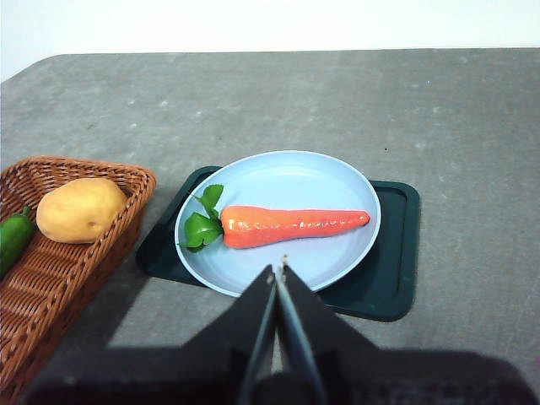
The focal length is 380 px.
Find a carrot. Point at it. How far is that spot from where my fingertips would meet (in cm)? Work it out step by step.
Where the fingertips would meet: at (279, 292), depth ~ 12.3 cm
Carrot: at (250, 227), depth ~ 34.7 cm
Ahead = object depth - fingertip depth = 34.7 - 12.3 = 22.4 cm
Right of the fingertips ~ -2.5 cm
Down from the fingertips ~ -0.6 cm
Total distance = sqrt(ahead**2 + right**2 + down**2) = sqrt(22.4**2 + (-2.5)**2 + (-0.6)**2) = 22.5 cm
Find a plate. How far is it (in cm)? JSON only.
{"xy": [283, 179], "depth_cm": 43.3}
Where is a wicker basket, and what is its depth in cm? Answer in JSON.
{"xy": [47, 303], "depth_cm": 28.6}
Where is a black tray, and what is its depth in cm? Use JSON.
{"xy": [375, 291], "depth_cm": 32.2}
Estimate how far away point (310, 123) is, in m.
0.537
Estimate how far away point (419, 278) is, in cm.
33.3
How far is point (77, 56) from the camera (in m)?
0.866
